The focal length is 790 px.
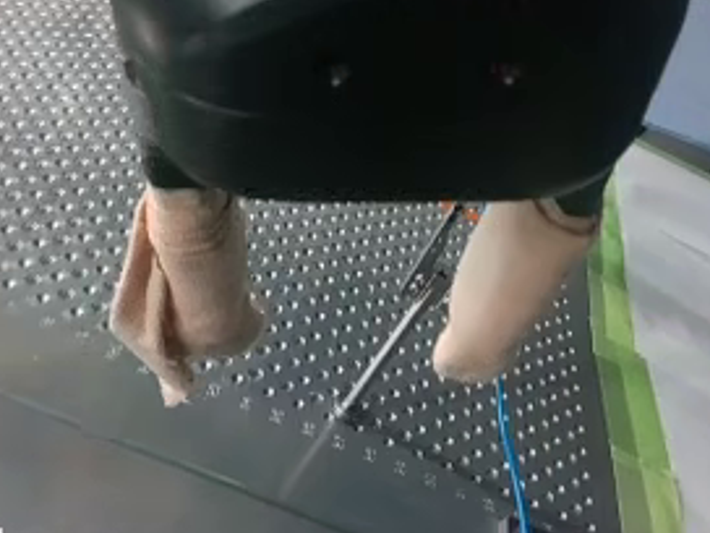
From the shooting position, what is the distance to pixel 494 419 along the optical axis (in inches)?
21.03

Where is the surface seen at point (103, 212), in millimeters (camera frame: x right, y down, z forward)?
(-165, -35, 513)

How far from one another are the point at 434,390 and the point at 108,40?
1.320ft

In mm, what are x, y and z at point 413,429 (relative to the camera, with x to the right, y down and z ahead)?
(36, 101, 495)

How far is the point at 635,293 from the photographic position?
0.736 meters

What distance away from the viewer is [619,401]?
0.607 meters

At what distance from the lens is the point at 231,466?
0.418m

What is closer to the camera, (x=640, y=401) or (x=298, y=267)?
(x=298, y=267)

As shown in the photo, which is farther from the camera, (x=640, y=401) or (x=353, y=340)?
(x=640, y=401)

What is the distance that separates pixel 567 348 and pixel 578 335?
0.079ft

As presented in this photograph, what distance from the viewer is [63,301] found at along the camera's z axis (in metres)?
0.447

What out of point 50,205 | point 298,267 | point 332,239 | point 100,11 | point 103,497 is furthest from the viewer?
point 100,11

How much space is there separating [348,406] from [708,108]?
830 mm

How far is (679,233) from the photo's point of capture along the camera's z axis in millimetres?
873

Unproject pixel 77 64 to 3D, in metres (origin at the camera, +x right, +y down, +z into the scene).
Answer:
(-0.220, -0.161, 0.621)

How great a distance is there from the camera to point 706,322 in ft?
2.489

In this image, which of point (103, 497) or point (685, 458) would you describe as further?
point (685, 458)

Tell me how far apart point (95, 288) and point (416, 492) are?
0.224 m

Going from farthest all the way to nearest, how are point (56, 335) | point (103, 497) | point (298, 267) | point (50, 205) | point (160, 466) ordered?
point (298, 267) > point (50, 205) > point (56, 335) > point (160, 466) > point (103, 497)

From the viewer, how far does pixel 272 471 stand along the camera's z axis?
1.405ft

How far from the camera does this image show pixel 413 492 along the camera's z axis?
0.460 meters

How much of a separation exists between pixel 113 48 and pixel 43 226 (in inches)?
9.38

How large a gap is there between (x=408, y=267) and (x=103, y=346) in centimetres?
25.7
